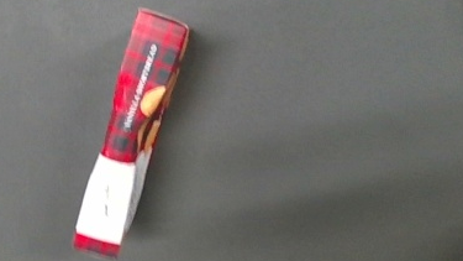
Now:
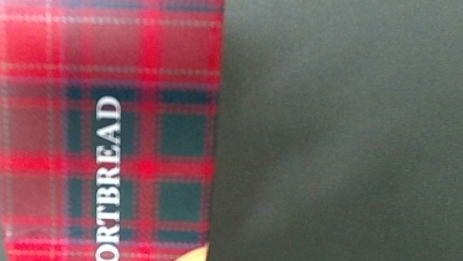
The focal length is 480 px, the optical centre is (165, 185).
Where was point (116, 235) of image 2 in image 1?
[146, 78]
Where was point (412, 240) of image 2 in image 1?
[244, 138]
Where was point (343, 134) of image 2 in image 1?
[229, 88]
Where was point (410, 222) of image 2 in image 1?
[244, 130]
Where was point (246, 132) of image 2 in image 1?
[193, 76]
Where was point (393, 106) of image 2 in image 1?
[249, 83]
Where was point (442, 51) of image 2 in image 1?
[273, 68]
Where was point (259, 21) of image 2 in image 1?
[210, 36]
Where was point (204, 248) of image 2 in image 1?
[164, 87]
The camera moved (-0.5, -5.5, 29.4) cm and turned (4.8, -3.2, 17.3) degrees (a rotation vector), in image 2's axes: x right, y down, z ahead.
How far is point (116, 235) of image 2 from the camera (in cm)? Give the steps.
In image 1: (146, 78)
Lens distortion: small
Corrected for the turn = (146, 78) rotated by (-4.8, 3.2, -17.3) degrees = (148, 125)
Disparity in y = 125 - 235 = -110 px
Pixels from centre = 125 - 185 = -60 px
Depth = (focal length × move down - pixels from centre × move ahead) / disparity = (480 × (-5.5) - (-60) × 29.4) / (-110) = (-2640 - (-1764)) / (-110) = -876 / (-110) = 8.0 cm
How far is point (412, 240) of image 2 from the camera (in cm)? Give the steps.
In image 1: (244, 138)
Lens distortion: small
Corrected for the turn = (244, 138) rotated by (-4.8, 3.2, -17.3) degrees = (259, 152)
Disparity in x = 259 - 412 = -153 px
Pixels from centre = 259 - 165 = 94 px
Depth = (focal length × move right - pixels from centre × move ahead) / disparity = (480 × (-0.5) - 94 × 29.4) / (-153) = (-240 - 2763.6) / (-153) = -3003.6 / (-153) = 19.6 cm
